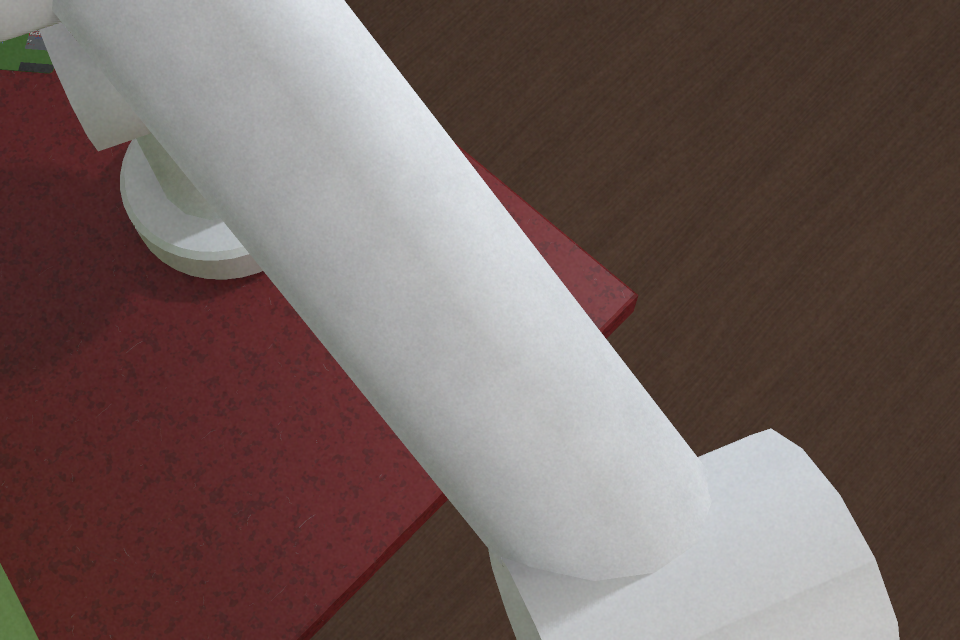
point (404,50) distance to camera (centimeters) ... 189.4
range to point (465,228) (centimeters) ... 33.7
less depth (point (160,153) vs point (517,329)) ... point (517,329)
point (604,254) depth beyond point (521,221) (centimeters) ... 101.2
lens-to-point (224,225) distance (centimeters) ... 69.5
